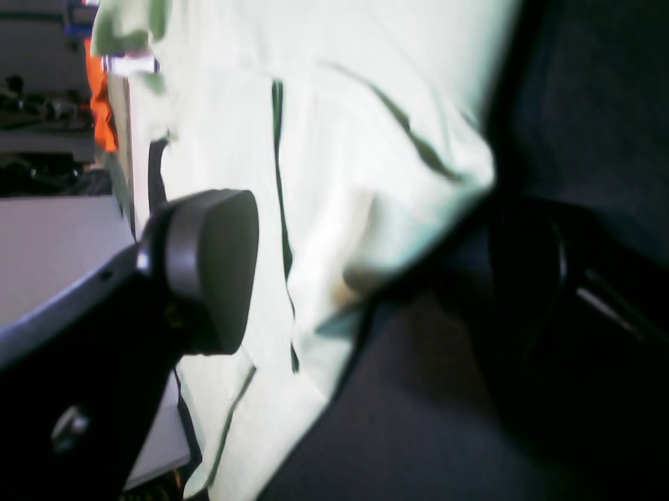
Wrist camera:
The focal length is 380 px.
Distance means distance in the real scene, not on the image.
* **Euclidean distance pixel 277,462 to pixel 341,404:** 13.0 cm
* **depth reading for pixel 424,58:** 12.5 cm
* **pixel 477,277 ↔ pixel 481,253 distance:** 0.8 cm
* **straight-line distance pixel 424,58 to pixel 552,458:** 13.2 cm
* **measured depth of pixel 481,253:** 11.8 cm
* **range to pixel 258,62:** 22.4 cm
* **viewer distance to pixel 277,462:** 29.7 cm
